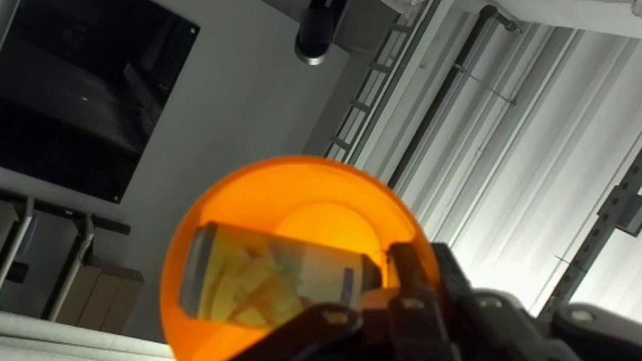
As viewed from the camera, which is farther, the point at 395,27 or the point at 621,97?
the point at 395,27

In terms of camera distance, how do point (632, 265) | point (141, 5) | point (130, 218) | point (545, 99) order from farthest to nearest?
point (130, 218), point (141, 5), point (545, 99), point (632, 265)

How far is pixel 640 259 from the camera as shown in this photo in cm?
216.9

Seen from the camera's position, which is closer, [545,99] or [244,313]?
[244,313]

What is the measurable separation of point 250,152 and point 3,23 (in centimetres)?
175.2

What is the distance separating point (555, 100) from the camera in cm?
253.7

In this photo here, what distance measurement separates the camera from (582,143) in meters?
2.409

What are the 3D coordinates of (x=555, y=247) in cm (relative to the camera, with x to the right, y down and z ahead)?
(103.2, 29.5, 240.3)

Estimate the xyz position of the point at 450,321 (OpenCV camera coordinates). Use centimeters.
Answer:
(3.2, 3.5, 13.3)

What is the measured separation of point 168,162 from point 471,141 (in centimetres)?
219.2

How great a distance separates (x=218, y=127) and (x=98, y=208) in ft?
3.328

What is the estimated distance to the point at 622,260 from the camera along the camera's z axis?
7.273 feet

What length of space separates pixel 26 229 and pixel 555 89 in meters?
3.128

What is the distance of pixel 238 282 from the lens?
16.1cm

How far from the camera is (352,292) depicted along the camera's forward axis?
16.2cm

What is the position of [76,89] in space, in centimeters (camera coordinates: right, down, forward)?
(-158.7, -59.0, 357.1)

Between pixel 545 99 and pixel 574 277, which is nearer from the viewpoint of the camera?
pixel 574 277

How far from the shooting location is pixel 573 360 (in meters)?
0.097

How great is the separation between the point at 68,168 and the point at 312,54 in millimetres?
3621

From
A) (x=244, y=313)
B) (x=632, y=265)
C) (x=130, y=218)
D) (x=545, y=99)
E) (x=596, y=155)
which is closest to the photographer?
(x=244, y=313)

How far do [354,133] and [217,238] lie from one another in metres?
2.484

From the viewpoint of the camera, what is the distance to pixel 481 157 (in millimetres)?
2744

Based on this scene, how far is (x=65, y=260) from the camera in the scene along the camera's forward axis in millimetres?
3750
